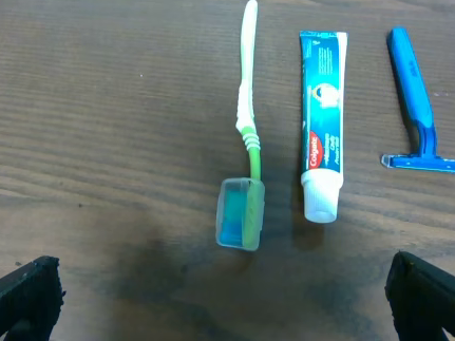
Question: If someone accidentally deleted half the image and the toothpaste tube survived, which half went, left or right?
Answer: Left.

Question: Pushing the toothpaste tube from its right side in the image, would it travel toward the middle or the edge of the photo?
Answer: The middle.

